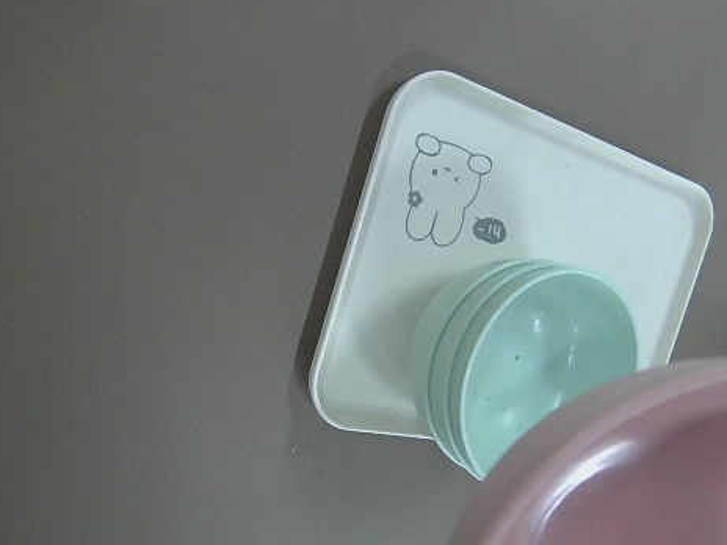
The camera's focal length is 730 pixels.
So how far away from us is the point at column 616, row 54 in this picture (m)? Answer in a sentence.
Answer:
The estimated depth of the point at column 616, row 54 from the camera is 0.495 m.
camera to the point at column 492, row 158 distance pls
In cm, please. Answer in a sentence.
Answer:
Along the camera's viewing axis, the point at column 492, row 158 is 46.1 cm out.
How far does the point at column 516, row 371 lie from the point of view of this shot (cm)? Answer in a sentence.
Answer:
The point at column 516, row 371 is at a depth of 46.2 cm.
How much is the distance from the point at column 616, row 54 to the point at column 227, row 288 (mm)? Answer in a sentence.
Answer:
The point at column 616, row 54 and the point at column 227, row 288 sit about 308 mm from each other.
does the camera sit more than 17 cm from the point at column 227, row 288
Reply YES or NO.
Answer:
YES
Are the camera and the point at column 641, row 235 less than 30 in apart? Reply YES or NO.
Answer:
YES
